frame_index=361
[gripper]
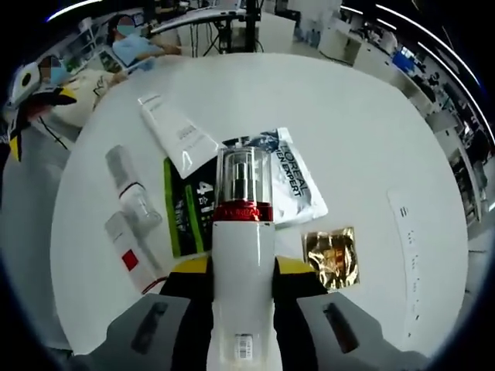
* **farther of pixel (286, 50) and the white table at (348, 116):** Pixel (286, 50)
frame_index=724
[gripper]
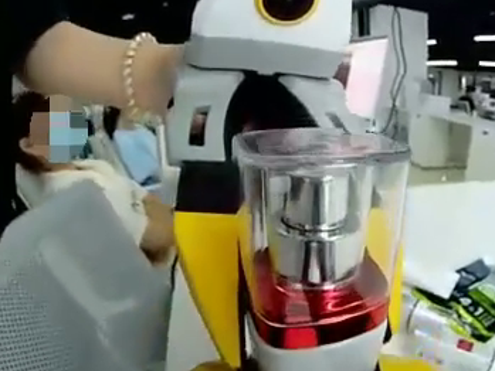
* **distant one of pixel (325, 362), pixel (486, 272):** Pixel (486, 272)
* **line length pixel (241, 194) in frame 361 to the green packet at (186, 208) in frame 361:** 85 mm
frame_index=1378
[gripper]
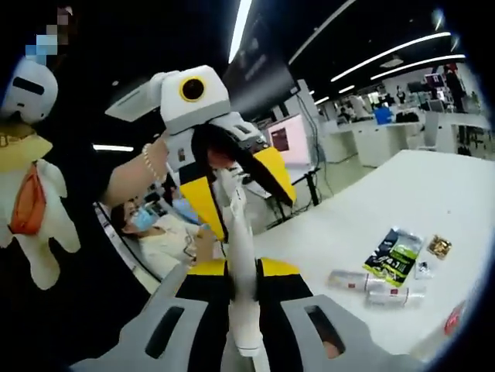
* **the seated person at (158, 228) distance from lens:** 776 mm
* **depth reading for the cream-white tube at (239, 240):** 90 mm
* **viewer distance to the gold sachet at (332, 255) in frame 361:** 137 mm
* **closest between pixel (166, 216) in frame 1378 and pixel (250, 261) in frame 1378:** Pixel (250, 261) in frame 1378
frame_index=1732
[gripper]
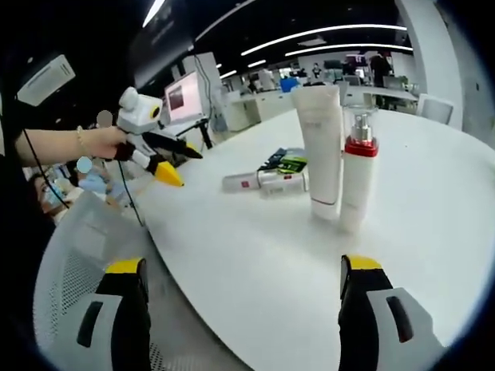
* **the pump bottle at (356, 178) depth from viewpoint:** 157 mm
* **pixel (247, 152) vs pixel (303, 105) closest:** Pixel (303, 105)
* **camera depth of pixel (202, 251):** 252 mm
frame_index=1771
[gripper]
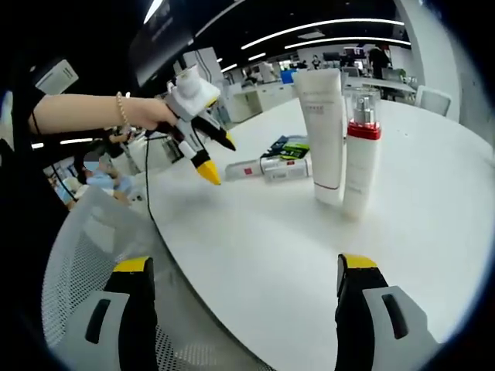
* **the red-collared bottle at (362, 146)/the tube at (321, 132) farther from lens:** The tube
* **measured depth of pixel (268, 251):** 201 mm
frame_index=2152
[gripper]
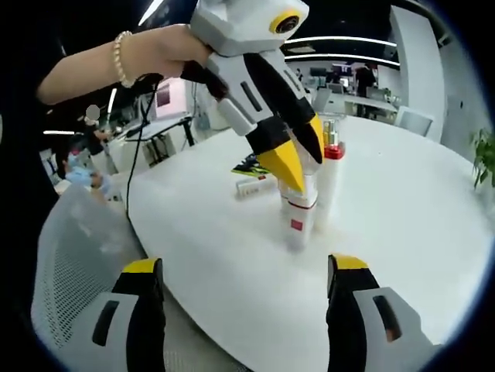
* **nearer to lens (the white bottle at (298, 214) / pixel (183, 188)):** The white bottle at (298, 214)
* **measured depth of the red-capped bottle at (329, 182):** 179 mm
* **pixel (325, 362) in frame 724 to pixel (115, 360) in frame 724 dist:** 259 mm
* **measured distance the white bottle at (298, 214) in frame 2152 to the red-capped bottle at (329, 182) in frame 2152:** 55 mm
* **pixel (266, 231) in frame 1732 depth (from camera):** 256 mm
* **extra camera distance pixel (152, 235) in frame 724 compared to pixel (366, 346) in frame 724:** 591 mm
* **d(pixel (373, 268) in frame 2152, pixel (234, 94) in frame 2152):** 255 mm
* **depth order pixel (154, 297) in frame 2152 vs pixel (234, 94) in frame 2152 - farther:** Pixel (234, 94) in frame 2152
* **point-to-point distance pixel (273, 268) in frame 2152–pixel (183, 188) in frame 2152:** 307 mm
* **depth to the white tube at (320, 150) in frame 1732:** 189 mm
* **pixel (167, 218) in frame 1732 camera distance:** 358 mm
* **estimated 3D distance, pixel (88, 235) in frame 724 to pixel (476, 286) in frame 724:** 451 mm
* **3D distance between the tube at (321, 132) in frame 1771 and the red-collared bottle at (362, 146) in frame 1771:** 56 mm
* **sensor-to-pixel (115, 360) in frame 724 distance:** 237 mm
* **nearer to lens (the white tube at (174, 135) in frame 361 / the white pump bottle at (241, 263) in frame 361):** The white pump bottle
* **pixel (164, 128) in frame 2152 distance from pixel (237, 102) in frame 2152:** 638 mm
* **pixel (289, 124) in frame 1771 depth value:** 570 mm
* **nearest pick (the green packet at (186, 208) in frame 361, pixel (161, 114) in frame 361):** The green packet at (186, 208) in frame 361
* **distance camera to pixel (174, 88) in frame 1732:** 761 mm
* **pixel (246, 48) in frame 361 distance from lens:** 496 mm
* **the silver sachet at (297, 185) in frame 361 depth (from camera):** 166 mm
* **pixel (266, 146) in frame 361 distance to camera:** 186 mm
